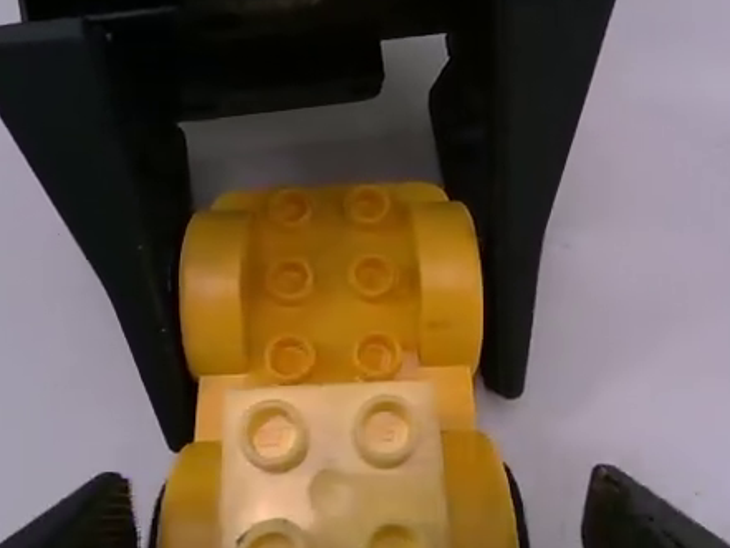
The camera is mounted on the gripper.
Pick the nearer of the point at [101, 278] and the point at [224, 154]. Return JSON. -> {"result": "point at [101, 278]"}
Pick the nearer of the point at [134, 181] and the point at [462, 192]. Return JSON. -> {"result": "point at [134, 181]"}
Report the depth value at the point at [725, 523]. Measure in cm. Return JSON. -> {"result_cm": 12.9}
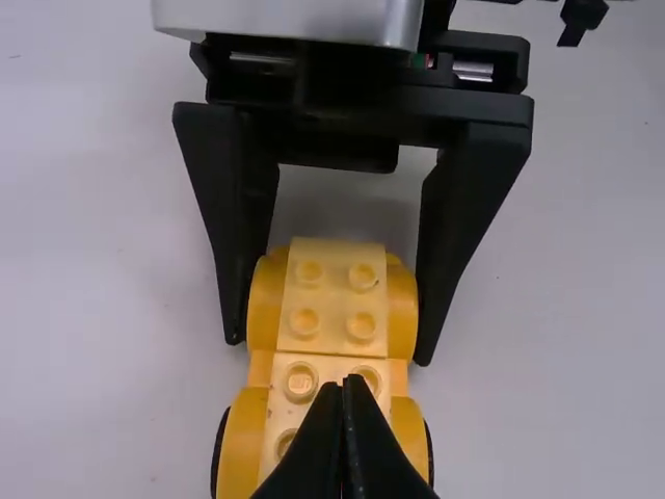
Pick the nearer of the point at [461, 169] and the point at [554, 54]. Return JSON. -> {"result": "point at [461, 169]"}
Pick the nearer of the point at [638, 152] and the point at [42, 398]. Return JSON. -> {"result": "point at [42, 398]"}
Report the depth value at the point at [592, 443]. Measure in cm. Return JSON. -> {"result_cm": 14.2}
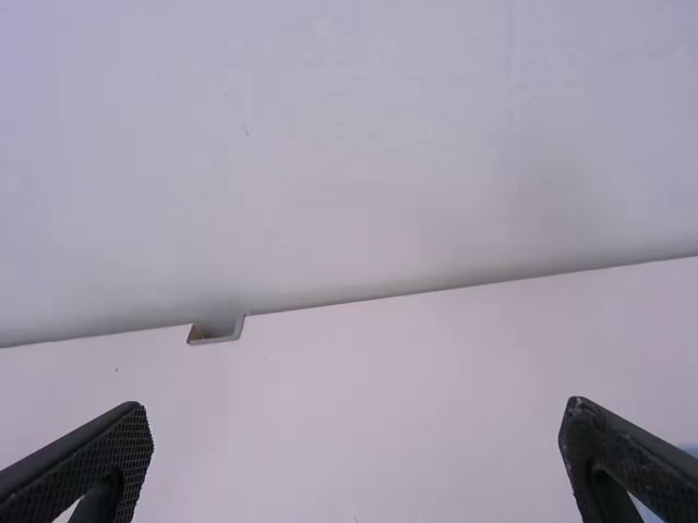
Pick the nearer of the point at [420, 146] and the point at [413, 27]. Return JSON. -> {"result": "point at [413, 27]"}
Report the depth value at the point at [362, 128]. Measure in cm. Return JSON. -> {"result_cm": 34.4}
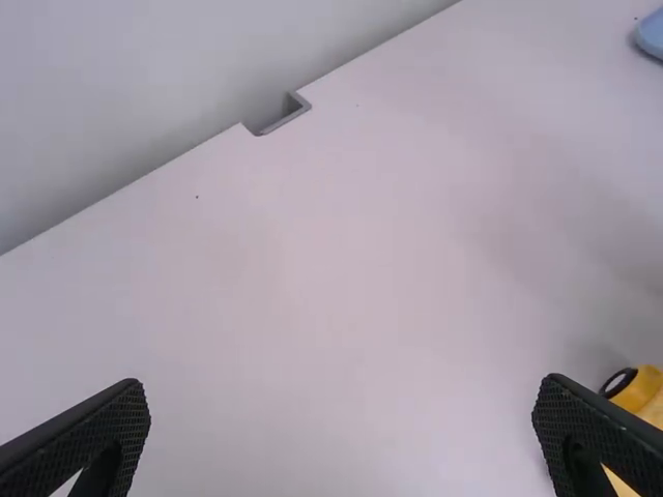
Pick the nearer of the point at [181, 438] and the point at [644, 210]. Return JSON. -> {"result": "point at [181, 438]"}
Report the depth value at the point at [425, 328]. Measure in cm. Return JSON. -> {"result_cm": 28.0}
